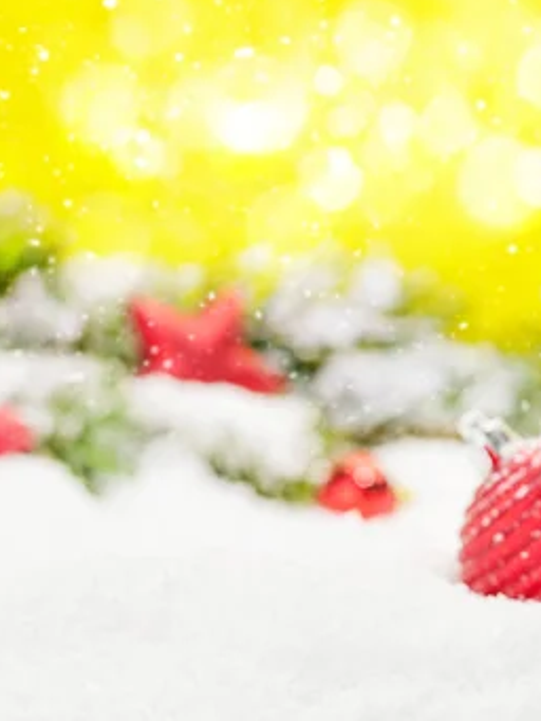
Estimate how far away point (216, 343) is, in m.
0.957
